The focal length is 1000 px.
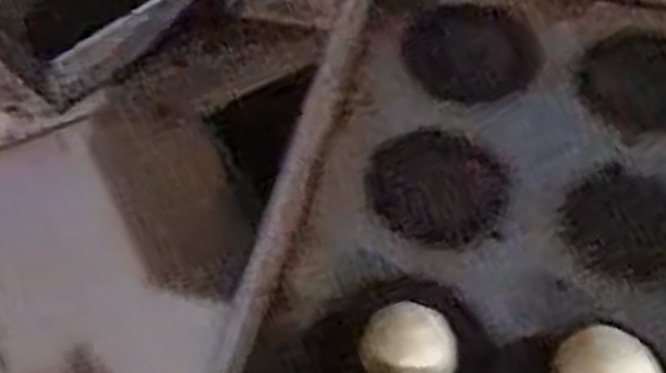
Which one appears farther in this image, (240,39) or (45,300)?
(240,39)

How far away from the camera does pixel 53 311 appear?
2.192 ft

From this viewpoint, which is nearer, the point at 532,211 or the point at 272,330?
the point at 272,330

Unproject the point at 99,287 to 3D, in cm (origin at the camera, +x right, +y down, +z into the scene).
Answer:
(-15.9, 6.9, 67.6)

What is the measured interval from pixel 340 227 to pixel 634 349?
181mm

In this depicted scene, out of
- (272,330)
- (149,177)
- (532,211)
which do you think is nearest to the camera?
(272,330)

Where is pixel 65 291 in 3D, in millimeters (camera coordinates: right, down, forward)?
(-182, 71, 676)

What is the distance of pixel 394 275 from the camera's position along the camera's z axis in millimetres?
595

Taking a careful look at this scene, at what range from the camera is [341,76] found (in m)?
0.66

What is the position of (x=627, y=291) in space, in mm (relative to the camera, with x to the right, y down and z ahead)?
(175, 62, 594)

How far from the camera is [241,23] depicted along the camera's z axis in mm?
801

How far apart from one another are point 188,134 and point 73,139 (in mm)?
88

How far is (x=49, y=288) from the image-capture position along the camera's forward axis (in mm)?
678

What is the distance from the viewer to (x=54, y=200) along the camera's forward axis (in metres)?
0.72

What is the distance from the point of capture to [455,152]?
2.130 ft

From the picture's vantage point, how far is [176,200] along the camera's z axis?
71.3 centimetres

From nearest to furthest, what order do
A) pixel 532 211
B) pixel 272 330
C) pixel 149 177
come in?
pixel 272 330
pixel 532 211
pixel 149 177

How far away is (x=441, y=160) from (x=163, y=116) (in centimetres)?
23.2

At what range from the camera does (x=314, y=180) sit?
1.994 feet

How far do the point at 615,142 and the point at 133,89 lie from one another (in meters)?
0.36

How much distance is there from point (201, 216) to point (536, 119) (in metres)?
0.24

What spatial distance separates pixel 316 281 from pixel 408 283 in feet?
0.18

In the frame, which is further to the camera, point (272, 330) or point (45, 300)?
point (45, 300)
